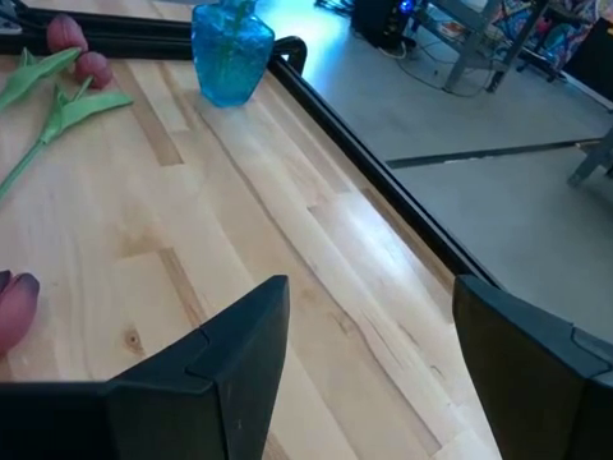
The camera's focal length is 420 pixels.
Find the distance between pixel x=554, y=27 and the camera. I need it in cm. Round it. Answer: 427 centimetres.
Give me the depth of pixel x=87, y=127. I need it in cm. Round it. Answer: 41 centimetres.
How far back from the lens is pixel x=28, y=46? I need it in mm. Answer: 455 millimetres.
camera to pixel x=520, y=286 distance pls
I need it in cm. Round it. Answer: 172 centimetres.
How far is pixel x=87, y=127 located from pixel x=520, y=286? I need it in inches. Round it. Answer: 70 inches.
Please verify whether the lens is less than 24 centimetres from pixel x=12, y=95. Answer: No.
